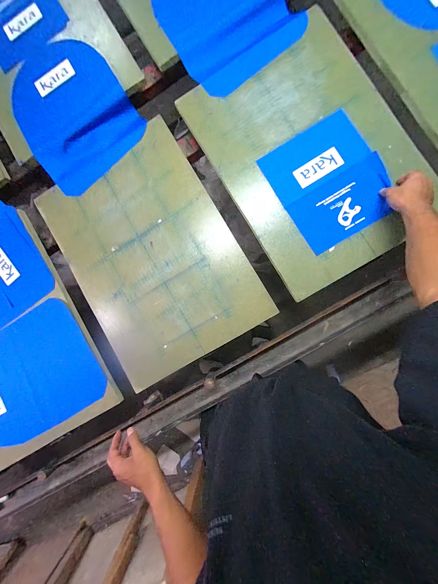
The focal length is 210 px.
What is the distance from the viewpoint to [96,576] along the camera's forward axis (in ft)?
3.526

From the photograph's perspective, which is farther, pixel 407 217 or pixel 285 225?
pixel 285 225

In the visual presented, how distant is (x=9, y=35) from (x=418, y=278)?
1.272m

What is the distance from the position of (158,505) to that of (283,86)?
0.974 m

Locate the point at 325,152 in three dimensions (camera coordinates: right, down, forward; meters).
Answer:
(0.277, -0.362, 0.550)

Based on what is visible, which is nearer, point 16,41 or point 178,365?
point 178,365

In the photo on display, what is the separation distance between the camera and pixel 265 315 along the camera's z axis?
0.559 metres

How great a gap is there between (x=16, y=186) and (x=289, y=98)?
2.805ft

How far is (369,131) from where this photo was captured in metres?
0.543

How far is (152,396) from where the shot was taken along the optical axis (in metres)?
0.650

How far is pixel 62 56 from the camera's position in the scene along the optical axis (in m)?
0.633

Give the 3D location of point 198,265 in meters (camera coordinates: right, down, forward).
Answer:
(-0.055, -0.071, 0.581)

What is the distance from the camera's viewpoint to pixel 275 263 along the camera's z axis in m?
0.554

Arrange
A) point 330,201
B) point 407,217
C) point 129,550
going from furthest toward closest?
point 129,550, point 330,201, point 407,217

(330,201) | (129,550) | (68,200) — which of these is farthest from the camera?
(129,550)

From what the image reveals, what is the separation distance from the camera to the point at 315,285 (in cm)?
55.0

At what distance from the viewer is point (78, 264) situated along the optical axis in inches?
23.86

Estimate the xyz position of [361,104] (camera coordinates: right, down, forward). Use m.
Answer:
(0.354, -0.467, 0.529)

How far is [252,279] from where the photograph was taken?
0.569m

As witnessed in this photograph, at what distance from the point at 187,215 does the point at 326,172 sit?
37.8cm

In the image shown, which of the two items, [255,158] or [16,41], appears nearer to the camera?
[255,158]

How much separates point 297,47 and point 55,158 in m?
0.725

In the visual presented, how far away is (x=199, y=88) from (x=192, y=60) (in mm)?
111
